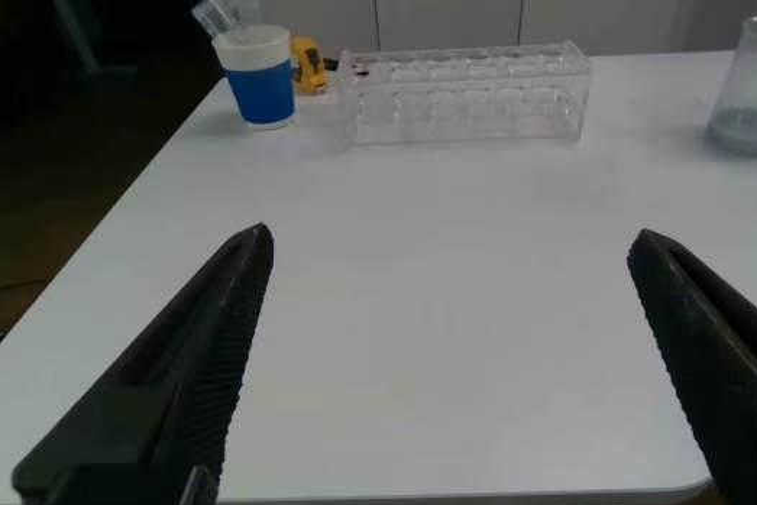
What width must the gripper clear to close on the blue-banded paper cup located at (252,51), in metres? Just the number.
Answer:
0.061
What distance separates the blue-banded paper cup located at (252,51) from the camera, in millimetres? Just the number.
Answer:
459
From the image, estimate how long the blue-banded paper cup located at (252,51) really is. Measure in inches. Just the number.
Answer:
4.1
